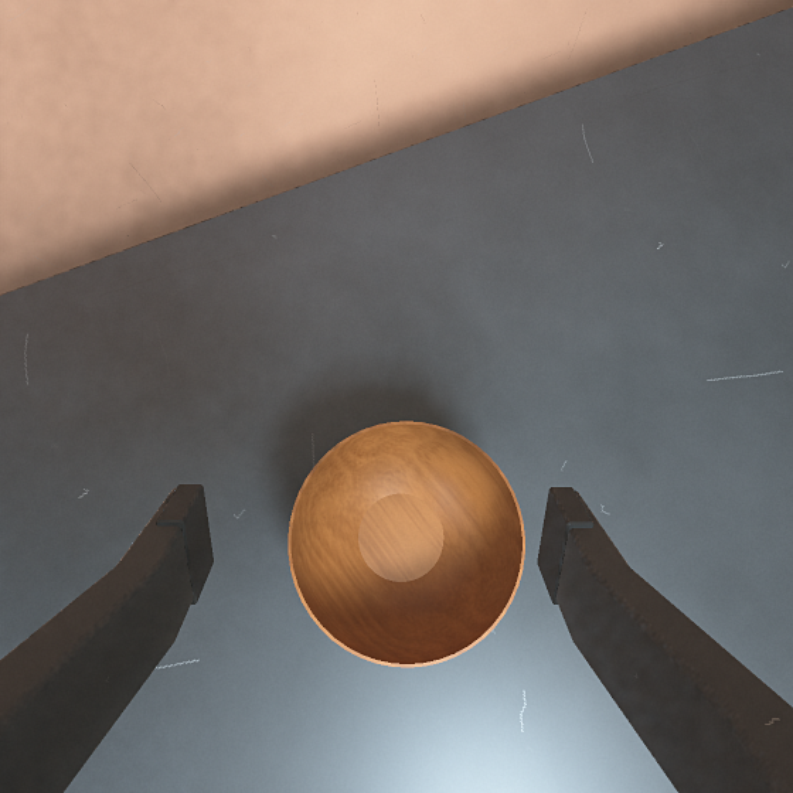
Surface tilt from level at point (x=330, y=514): 44°
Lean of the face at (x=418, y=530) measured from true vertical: 90°
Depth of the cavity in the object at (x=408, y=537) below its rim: 4 centimeters
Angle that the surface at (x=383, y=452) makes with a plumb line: 37°
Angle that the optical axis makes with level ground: 76°
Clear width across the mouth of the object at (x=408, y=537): 8 centimeters
